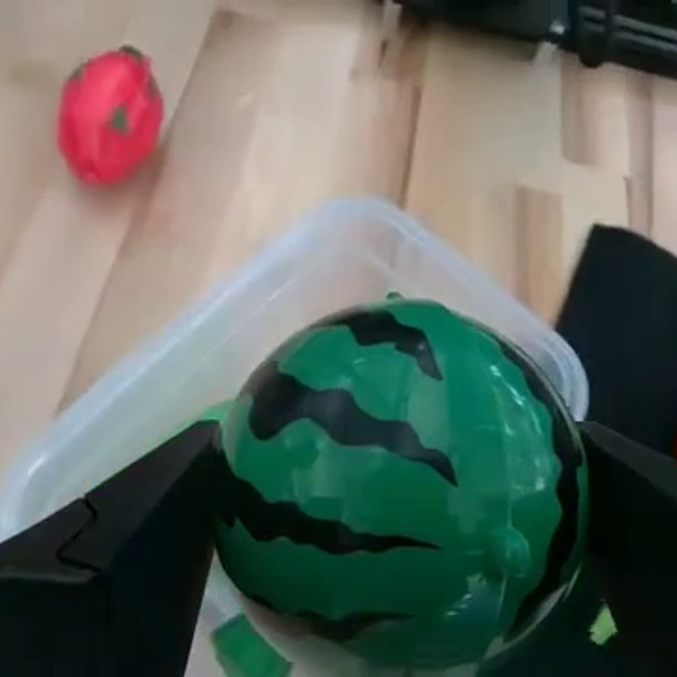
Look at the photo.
grip width for the dark striped green melon toy (centimeters) = 5.8
lens-to-dark striped green melon toy distance (centimeters) = 8.1
